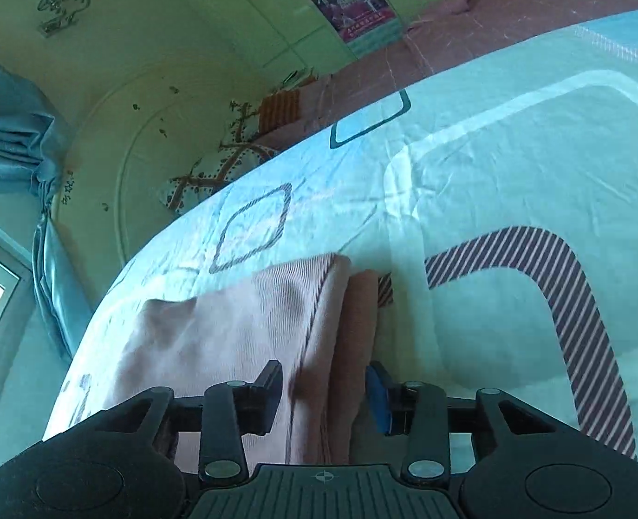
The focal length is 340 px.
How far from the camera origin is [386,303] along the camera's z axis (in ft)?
0.689

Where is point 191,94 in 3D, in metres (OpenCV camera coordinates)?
(-0.599, -0.785, 1.428)

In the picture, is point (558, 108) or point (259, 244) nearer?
point (558, 108)

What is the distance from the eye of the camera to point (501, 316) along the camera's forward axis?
158mm

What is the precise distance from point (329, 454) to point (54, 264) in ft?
2.980

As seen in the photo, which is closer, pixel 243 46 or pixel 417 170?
pixel 417 170

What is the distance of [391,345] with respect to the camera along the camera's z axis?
0.188 meters

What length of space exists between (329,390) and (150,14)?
2.101 meters

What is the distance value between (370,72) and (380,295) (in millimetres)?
1464

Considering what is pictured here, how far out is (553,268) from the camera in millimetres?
153

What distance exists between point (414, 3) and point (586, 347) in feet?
7.592

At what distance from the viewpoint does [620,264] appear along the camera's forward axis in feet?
0.418

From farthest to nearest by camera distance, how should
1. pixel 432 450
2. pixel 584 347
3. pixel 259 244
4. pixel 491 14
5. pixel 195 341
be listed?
pixel 491 14 → pixel 259 244 → pixel 195 341 → pixel 584 347 → pixel 432 450

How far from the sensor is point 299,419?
0.134 metres

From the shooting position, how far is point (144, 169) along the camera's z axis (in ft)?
3.565

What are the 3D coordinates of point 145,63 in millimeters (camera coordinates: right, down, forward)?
(-793, -912, 1265)

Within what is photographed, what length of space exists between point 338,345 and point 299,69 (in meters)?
2.356

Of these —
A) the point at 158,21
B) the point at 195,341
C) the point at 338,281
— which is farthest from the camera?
the point at 158,21

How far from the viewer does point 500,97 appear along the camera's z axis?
0.260 metres

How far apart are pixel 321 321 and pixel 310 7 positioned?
2.294 meters

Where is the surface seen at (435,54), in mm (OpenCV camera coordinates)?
(398, -718, 1006)

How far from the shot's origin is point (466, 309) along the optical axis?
0.567 feet
